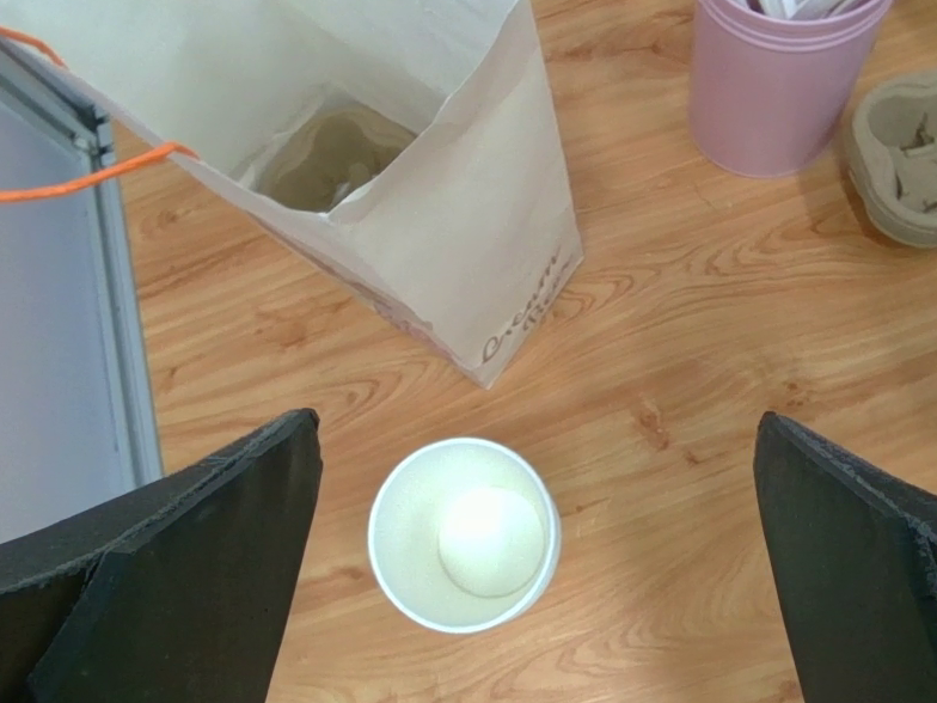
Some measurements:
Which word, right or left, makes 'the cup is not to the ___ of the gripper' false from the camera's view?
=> left
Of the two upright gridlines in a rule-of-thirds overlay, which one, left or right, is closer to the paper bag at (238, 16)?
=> left
